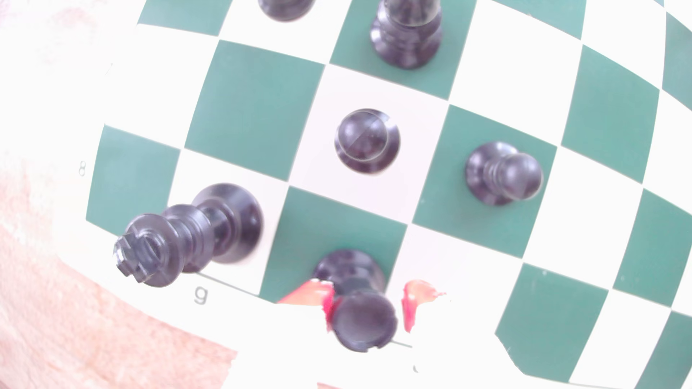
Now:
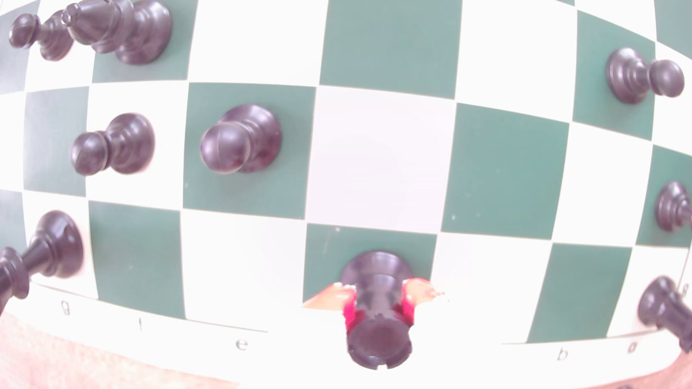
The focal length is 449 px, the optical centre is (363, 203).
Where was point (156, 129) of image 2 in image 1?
[402, 137]
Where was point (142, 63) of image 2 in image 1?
[399, 66]
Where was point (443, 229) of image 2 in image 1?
[613, 288]
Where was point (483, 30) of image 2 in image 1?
[667, 135]
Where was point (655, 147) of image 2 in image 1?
out of view
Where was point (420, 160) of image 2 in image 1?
[614, 227]
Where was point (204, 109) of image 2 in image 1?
[459, 135]
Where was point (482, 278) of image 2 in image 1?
[624, 331]
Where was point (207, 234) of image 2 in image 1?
[428, 253]
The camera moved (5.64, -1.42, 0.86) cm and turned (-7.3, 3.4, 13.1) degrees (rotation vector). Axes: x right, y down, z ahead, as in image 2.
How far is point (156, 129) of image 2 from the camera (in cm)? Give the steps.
Match in image 1: (402, 137)
Lens distortion: too large to triangulate
Depth by eye ≈ 11.2 cm
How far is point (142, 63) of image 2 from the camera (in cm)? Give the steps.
Match in image 1: (399, 66)
Lens distortion: too large to triangulate
Depth by eye ≈ 10.6 cm
